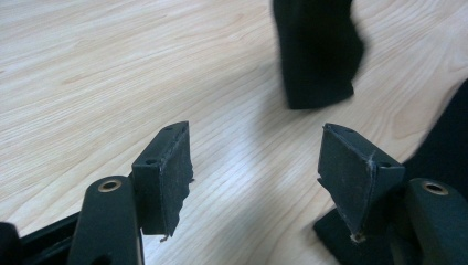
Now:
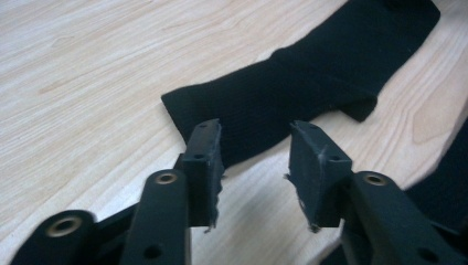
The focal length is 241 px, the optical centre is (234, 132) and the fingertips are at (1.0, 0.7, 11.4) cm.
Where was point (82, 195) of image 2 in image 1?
[100, 168]
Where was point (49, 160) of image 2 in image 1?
[70, 138]
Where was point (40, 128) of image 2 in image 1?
[63, 112]
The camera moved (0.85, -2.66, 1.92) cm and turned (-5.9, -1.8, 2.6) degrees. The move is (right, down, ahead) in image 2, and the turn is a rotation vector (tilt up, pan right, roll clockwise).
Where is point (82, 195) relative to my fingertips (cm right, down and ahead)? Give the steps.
In image 1: (100, 168)
Lens distortion: small
Corrected for the turn = (100, 168) rotated by (5.9, 1.8, -2.6) degrees = (112, 148)
Shift in y = 148 - 195 = -47 px
Pixels from centre = 148 - 132 = 16 px
Depth = (focal length × move down - pixels from centre × move ahead) / shift = (241 × (-2.66) - 16 × 1.92) / (-47) = (-641.06 - 30.72) / (-47) = -671.78 / (-47) = 14.3 cm
Right of the camera = (x - centre x) × depth / focal length = (82 - 234) × 14.3 / 241 = -9.0 cm
Down from the camera = (y - centre y) × depth / focal length = (195 - 132) × 14.3 / 241 = 3.7 cm
From the fingertips = (right, down, depth) - fingertips = (-9.0, 3.7, 14.3) - (1.0, 0.7, 11.4) = (-10.0, 3.0, 2.9) cm
Between the fingers? no
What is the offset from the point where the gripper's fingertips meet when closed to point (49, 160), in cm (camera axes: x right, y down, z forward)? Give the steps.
In image 1: (70, 138)
Lens distortion: small
Corrected for the turn = (70, 138) rotated by (5.9, 1.8, -2.6) degrees = (81, 120)
Shift in y = 120 - 160 = -40 px
Pixels from centre = 120 - 132 = -12 px
Depth = (focal length × move down - pixels from centre × move ahead) / shift = (241 × (-2.66) - (-12) × 1.92) / (-40) = (-641.06 - (-23.04)) / (-40) = -618.02 / (-40) = 15.5 cm
Right of the camera ≈ -12.1 cm
Down from the camera ≈ 1.8 cm
From the fingertips = (right, down, depth) - fingertips = (-12.1, 1.8, 15.5) - (1.0, 0.7, 11.4) = (-13.1, 1.1, 4.1) cm
Between the fingers? no
